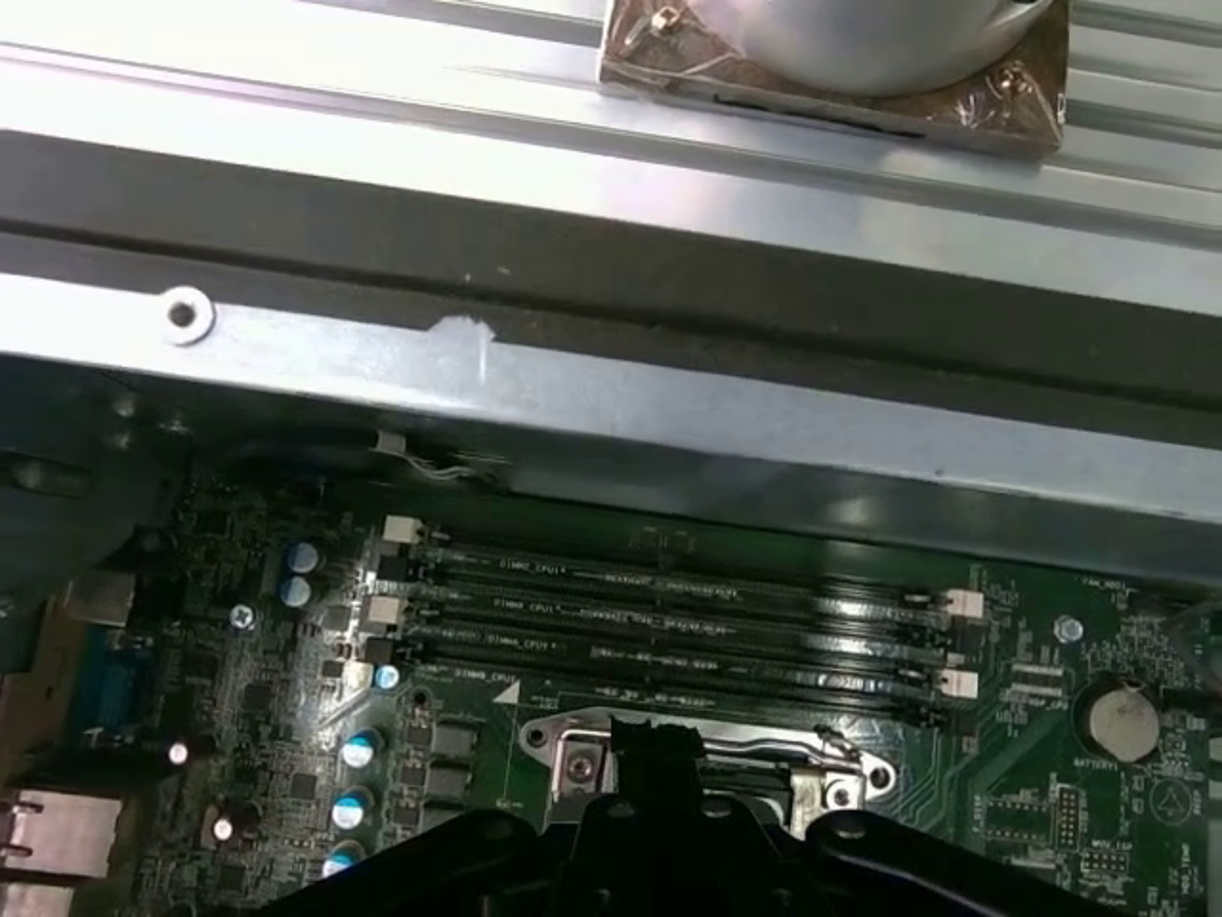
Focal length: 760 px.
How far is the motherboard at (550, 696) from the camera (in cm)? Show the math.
Real size ≈ 30.3 cm
Edges: (77, 696), (1192, 696)
Apparent size = 1192 - 77 = 1115 px
Distance from the camera = focal length · real size / apparent size = 760 · 30.3 / 1115 = 20.7 cm
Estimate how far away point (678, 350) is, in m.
0.065
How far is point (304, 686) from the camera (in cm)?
20.3
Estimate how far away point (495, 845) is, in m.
0.099
